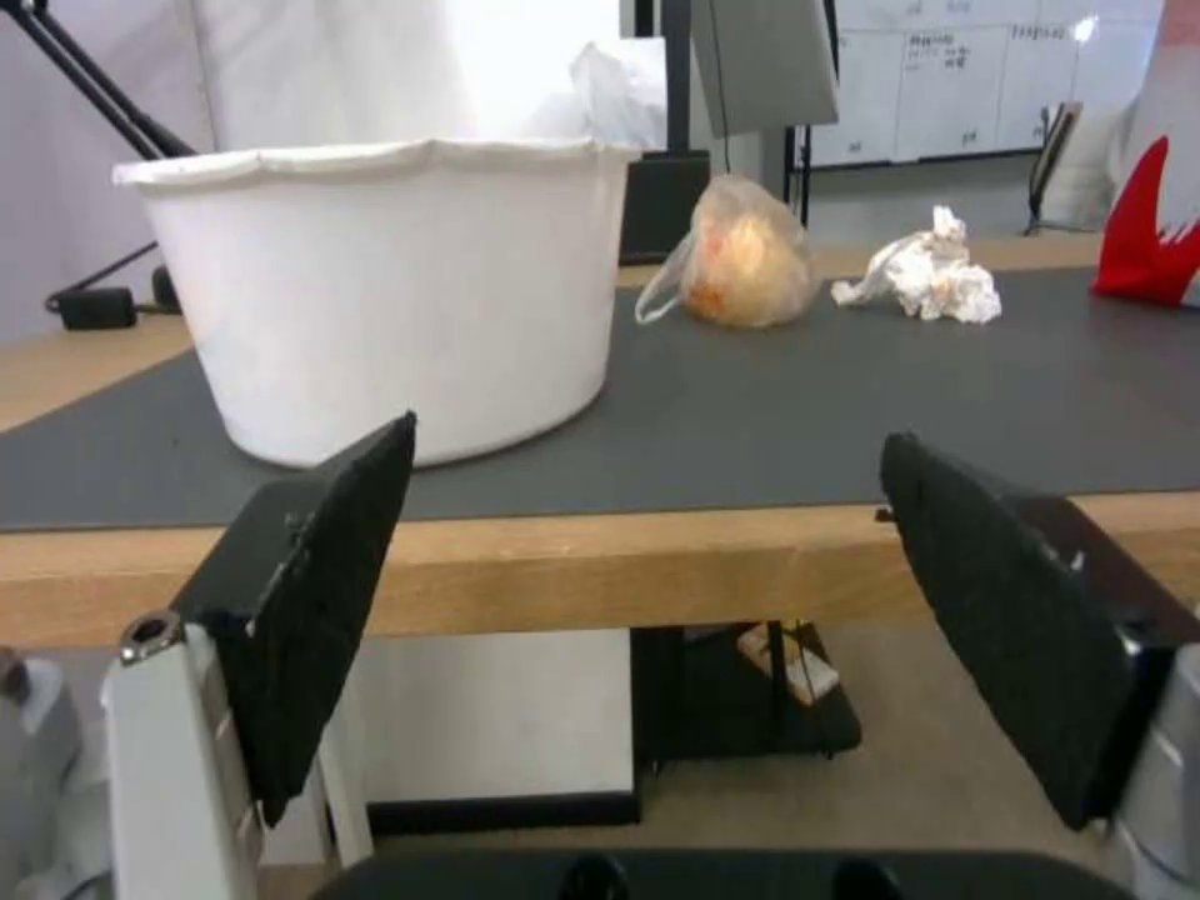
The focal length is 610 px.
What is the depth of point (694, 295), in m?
0.43
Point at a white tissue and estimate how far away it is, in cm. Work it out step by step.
Pixel: (619, 76)
Edge pixels: (576, 93), (665, 93)
Size in pixels = 665 - 576 = 89 px
Physical size ≈ 10.2 cm
Distance from the camera = focal length × physical size / size in pixels = 610 × 10.2 / 89 = 69.9 cm
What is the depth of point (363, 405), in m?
0.22
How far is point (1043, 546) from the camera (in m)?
0.09
